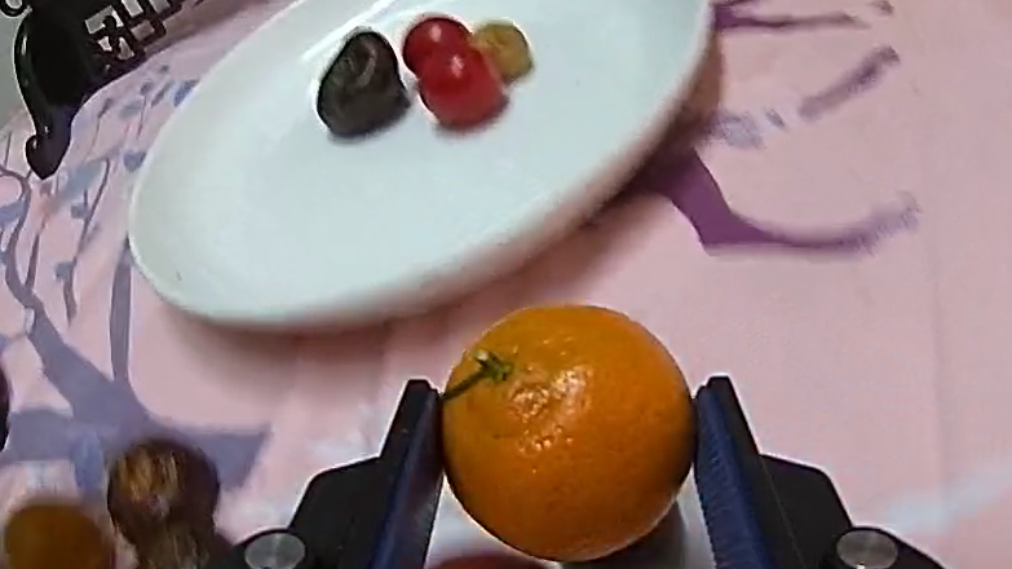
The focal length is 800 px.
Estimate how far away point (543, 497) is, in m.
0.115
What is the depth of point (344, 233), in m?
0.293
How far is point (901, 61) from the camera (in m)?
0.273
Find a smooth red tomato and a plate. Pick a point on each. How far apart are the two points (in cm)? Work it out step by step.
Smooth red tomato: at (459, 82), depth ≈ 30.5 cm
Plate: at (265, 223), depth ≈ 31.4 cm
Difference across the image ≈ 10.0 cm
Depth difference = 31.4 − 30.5 = 0.9 cm
Total distance = √(difference across the image² + depth difference²) = √(10.0² + 0.9²) = 10.0 cm
